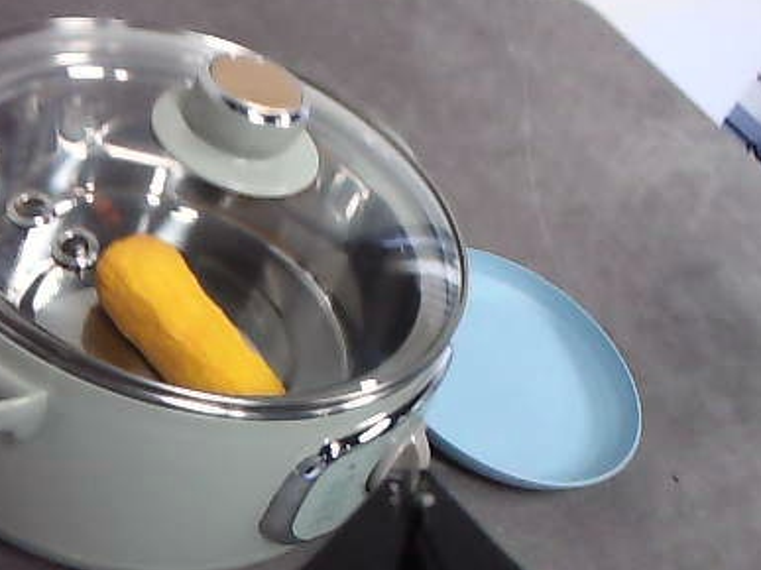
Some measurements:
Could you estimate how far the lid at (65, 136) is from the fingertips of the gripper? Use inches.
13.6 inches.
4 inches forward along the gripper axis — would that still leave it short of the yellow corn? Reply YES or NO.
YES
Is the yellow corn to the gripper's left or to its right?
Left.
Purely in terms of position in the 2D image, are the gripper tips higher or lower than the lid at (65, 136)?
Lower.
